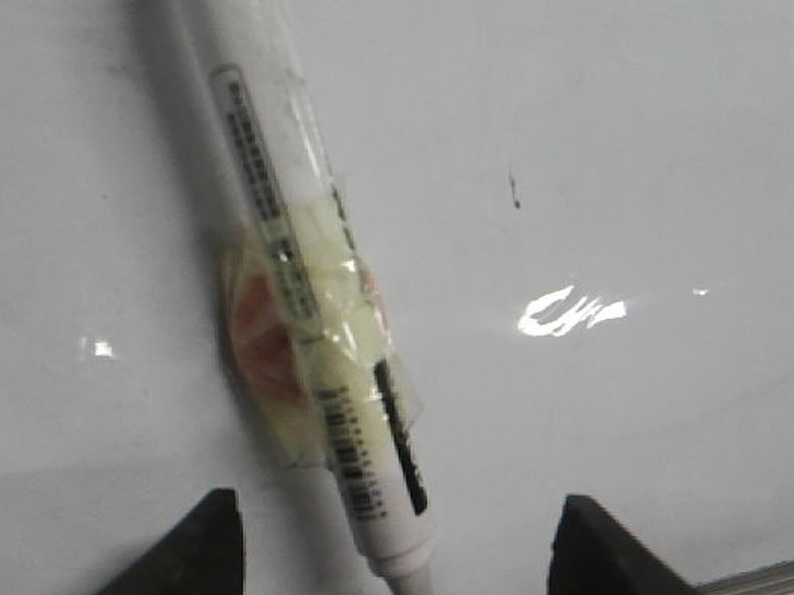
The gripper-frame move from the fingertips to the marker at pixel x=293, y=219 is 1.7 cm left, 4.6 cm up and 2.4 cm forward.
